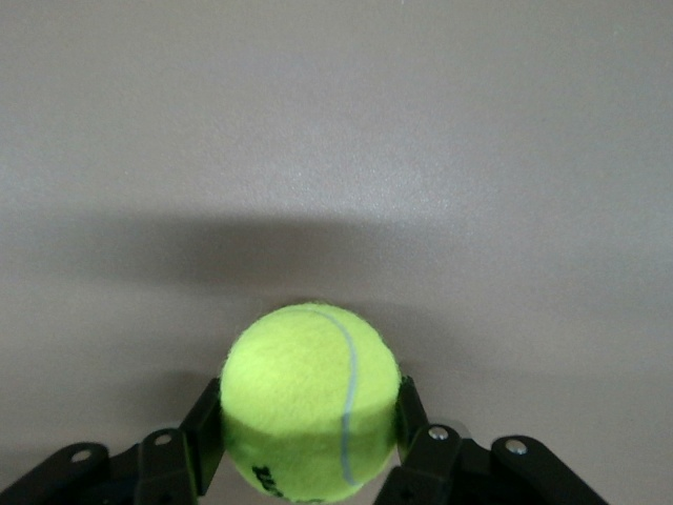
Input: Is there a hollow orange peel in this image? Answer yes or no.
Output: No.
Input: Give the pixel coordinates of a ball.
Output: (310, 390)
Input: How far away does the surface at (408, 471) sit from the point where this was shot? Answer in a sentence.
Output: It's roughly 9.3 cm from the lens.
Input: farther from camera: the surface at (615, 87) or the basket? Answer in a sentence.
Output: No basket in view, so I can't say.
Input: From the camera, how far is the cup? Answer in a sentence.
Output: I can't spot any cup.
